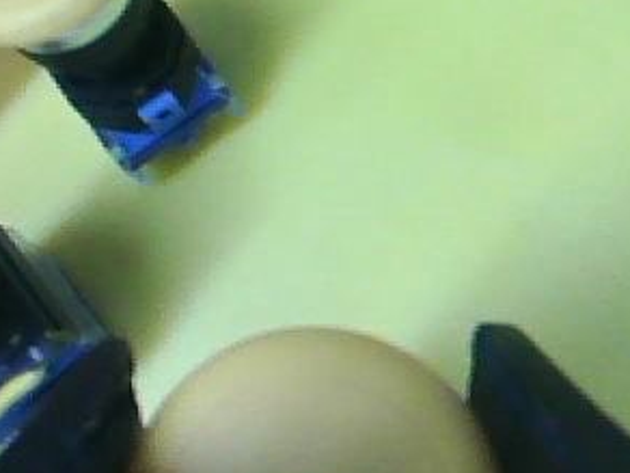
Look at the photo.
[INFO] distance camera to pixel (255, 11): 25.6 cm
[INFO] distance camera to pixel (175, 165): 24.8 cm
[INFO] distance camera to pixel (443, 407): 9.9 cm
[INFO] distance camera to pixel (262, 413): 9.7 cm
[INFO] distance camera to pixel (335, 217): 23.7 cm
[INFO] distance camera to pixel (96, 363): 10.6 cm
